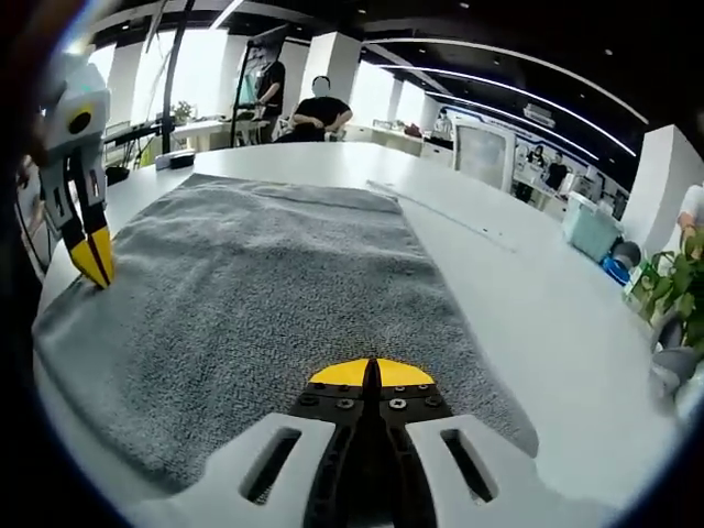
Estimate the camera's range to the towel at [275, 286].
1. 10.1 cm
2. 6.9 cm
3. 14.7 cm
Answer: 3.
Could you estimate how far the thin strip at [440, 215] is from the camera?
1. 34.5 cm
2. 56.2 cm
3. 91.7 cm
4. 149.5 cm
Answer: 1.
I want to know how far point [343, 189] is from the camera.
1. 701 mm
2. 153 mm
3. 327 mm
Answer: 3.
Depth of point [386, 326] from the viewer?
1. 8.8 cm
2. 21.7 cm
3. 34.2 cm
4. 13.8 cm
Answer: 4.
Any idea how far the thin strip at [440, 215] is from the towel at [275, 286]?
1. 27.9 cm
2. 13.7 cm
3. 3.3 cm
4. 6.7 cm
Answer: 1.
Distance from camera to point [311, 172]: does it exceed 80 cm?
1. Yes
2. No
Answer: 2.
